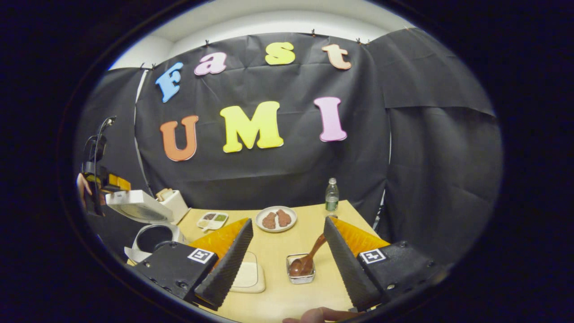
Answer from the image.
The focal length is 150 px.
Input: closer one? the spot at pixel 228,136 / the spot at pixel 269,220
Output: The spot at pixel 269,220
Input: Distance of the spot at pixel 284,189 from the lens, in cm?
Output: 85.3 cm
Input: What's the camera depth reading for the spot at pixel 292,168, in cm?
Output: 83.6 cm
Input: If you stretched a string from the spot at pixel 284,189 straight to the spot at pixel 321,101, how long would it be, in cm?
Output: 65.0 cm
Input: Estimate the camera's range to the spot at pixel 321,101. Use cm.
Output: 79.0 cm
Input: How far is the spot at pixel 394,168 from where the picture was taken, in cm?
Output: 81.9 cm
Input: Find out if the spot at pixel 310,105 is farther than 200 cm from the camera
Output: No
